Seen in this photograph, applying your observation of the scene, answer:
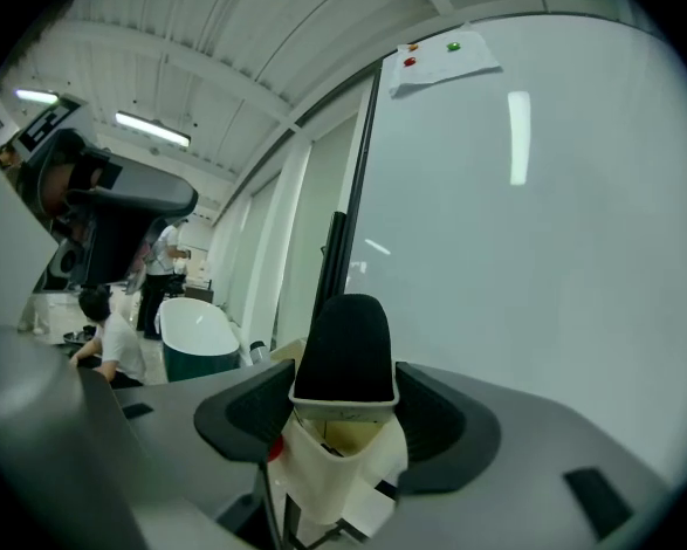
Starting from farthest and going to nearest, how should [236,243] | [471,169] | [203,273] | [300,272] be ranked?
[203,273], [236,243], [300,272], [471,169]

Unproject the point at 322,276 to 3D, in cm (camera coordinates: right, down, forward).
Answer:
(-2.8, 0.2, 23.4)

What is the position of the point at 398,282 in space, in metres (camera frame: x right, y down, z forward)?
(0.056, 0.008, 0.176)

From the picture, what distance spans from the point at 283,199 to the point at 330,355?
1.681 meters

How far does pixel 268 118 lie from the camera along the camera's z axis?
1.592 metres

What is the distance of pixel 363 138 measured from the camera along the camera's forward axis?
261mm

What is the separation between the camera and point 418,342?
153mm

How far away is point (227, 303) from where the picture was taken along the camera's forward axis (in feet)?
8.920

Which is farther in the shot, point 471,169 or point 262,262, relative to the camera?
point 262,262

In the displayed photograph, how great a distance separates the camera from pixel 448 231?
0.490 feet

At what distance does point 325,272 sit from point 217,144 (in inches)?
125.96

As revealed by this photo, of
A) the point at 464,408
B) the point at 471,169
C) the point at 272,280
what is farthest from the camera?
the point at 272,280

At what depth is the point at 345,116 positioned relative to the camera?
1253 millimetres

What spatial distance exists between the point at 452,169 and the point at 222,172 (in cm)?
375.1

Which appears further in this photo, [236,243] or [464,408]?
[236,243]

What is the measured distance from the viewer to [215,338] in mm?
1374

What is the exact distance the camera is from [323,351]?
0.096 meters

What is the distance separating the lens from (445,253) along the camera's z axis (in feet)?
0.488

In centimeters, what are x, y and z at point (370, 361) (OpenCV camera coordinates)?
(1.6, 5.0, 9.6)

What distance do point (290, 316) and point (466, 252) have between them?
1.374m

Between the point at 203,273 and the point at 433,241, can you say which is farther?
the point at 203,273

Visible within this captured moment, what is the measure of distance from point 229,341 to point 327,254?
1.756 metres

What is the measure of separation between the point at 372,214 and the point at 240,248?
9.971 ft
